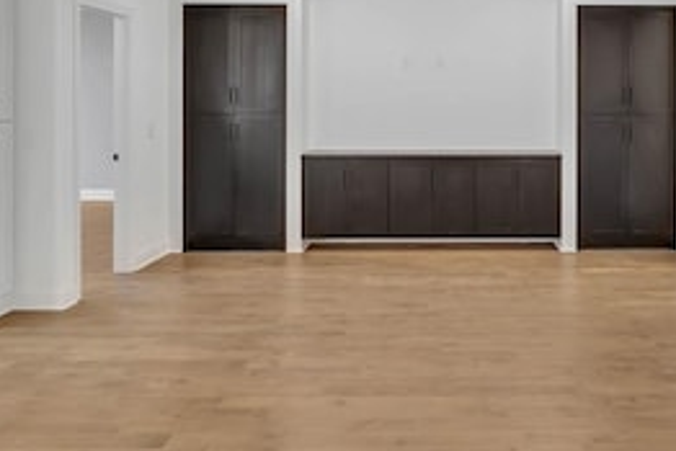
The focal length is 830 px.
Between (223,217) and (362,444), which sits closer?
(362,444)

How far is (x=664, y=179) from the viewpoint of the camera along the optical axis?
7.33m

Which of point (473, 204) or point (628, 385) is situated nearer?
point (628, 385)

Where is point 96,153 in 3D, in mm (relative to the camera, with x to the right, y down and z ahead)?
(-3268, -1062, 12187)

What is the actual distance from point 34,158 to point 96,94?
6403 millimetres

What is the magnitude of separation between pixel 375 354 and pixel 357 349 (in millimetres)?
145

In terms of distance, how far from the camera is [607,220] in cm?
746

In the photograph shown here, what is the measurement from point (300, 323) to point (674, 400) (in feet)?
7.79

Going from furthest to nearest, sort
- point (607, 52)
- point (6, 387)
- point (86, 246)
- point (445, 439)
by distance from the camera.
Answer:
point (86, 246)
point (607, 52)
point (6, 387)
point (445, 439)

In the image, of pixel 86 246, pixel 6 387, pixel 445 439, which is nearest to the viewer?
pixel 445 439

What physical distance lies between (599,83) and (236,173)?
3.42m

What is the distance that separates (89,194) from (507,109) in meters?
6.64

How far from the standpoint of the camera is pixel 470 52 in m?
7.61

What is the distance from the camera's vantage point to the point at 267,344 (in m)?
4.96

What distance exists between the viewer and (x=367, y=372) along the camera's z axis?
14.4 feet

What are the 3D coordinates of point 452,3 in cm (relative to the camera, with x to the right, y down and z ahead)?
(107, -207, 754)

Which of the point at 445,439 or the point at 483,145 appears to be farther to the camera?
the point at 483,145

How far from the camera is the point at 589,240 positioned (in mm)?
7509

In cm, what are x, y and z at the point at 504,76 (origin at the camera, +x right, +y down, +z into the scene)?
(157, -140, 760)

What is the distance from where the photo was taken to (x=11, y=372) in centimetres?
466

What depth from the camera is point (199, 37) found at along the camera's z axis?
762 cm

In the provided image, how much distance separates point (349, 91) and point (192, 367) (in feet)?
12.7

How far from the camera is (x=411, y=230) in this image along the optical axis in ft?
25.2
